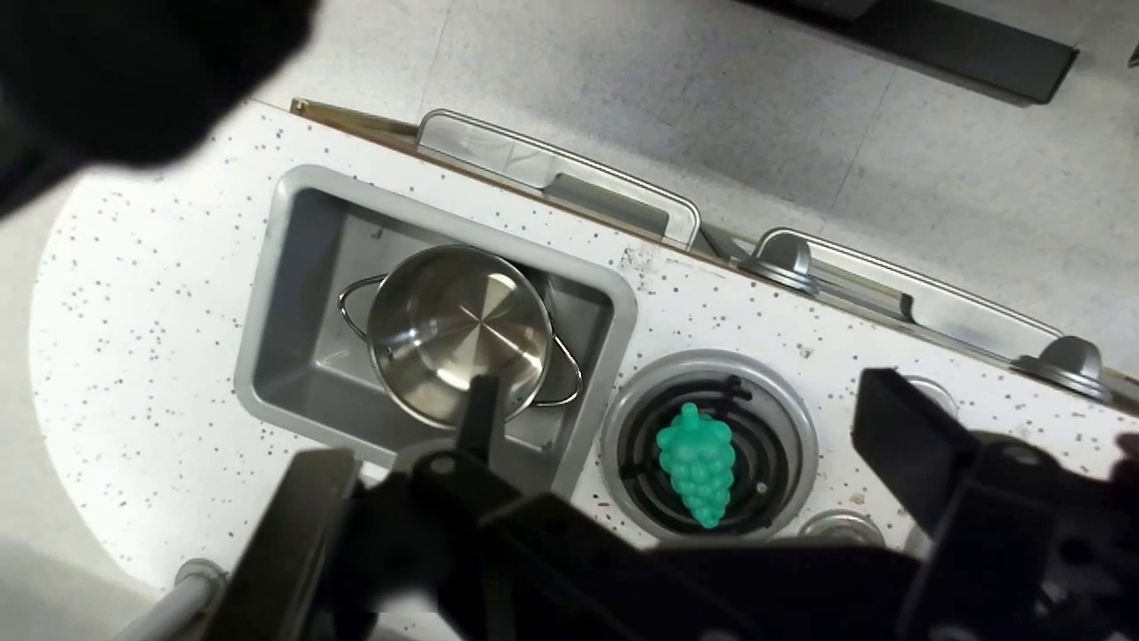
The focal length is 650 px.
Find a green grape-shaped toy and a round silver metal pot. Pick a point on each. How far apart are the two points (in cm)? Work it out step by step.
Green grape-shaped toy: pixel (698, 464), depth ≈ 39.9 cm
Round silver metal pot: pixel (449, 330), depth ≈ 48.9 cm
Gap in the image plane ≈ 18.7 cm
Depth gap = 48.9 - 39.9 = 9.0 cm
Distance = √(gap in the image plane² + depth gap²) = √(18.7² + 9.0²) = 20.8 cm
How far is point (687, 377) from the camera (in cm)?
43.3
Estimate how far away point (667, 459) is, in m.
0.411
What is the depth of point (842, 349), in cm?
42.0
